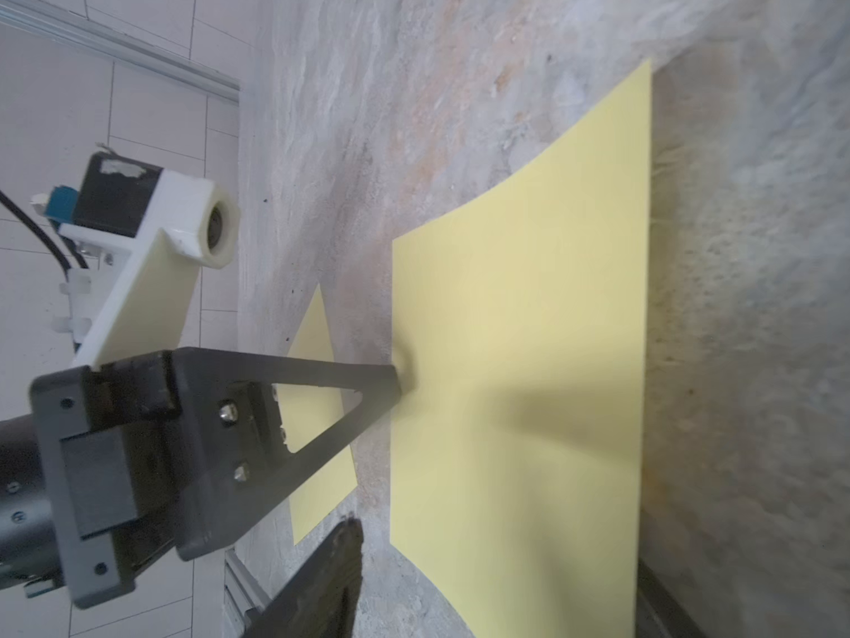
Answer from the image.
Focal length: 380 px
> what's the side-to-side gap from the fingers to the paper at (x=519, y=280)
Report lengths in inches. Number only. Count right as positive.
0.6
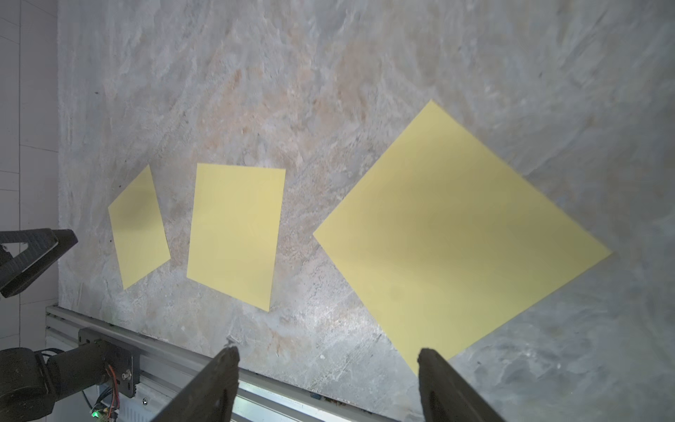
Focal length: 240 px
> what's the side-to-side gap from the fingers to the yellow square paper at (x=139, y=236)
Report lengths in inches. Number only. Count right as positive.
-11.7
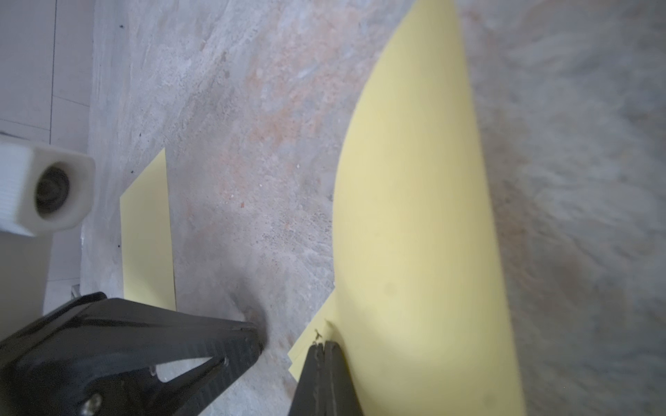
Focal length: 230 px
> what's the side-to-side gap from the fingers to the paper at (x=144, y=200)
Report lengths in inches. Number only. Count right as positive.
-7.4
